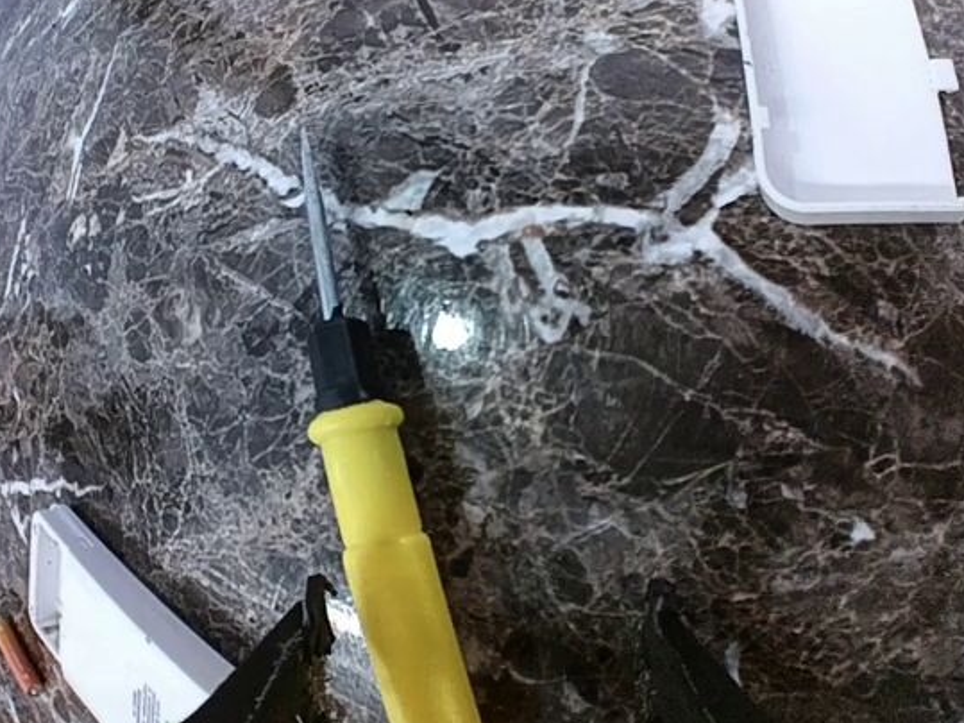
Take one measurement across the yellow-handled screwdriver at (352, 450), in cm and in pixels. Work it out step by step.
Real size ≈ 1.4 cm
Edge pixels: (324, 457), (397, 439)
Apparent size = √((397 - 324)² + (457 - 439)²) = 75 px
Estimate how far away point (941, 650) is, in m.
0.072
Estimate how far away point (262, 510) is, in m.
0.138
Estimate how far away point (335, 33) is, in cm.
14.8
